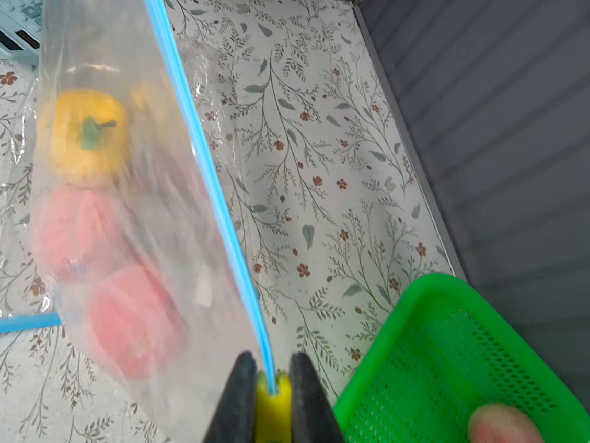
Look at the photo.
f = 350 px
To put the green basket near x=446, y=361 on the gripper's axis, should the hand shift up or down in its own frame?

Down

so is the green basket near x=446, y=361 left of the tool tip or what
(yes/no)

No

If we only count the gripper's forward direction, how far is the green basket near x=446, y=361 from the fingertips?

22.6 centimeters

